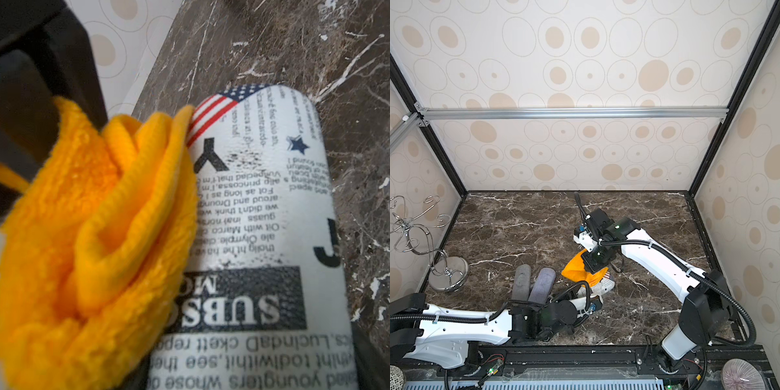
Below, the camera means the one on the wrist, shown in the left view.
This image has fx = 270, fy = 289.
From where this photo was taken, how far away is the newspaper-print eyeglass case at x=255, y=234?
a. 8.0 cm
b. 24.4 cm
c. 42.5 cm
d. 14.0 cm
a. 8.0 cm
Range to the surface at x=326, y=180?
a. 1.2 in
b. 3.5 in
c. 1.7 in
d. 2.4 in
b. 3.5 in
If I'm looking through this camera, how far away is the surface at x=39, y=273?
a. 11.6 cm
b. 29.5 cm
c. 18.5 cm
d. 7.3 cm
d. 7.3 cm
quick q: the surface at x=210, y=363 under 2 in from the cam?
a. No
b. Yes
a. No
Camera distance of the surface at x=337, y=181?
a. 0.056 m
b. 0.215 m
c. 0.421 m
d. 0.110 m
b. 0.215 m
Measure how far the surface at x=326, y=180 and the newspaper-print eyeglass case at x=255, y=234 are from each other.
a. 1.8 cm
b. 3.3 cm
b. 3.3 cm
